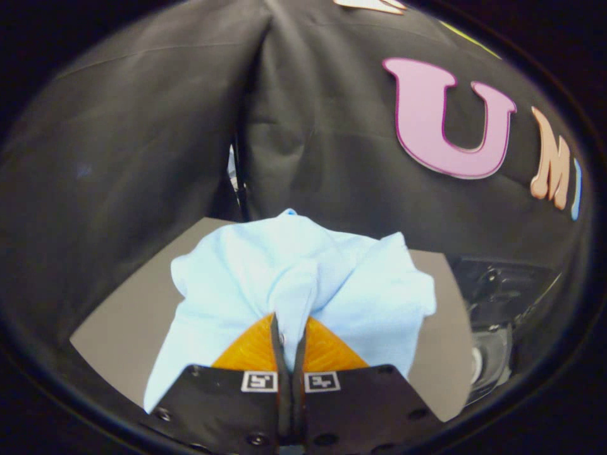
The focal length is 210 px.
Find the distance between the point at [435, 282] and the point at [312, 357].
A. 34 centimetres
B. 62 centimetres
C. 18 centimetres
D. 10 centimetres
C
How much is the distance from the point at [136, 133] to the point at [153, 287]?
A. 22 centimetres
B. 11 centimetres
A
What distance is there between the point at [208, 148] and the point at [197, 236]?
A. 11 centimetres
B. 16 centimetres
B
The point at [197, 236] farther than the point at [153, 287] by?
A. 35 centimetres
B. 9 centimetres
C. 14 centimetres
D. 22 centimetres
B
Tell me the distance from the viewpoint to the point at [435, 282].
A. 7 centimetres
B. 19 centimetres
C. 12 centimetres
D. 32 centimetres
B
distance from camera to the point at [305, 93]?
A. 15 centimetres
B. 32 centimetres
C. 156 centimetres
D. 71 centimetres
B
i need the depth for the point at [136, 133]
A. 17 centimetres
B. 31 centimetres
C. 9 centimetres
A
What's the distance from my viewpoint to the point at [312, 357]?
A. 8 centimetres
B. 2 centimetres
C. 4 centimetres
A
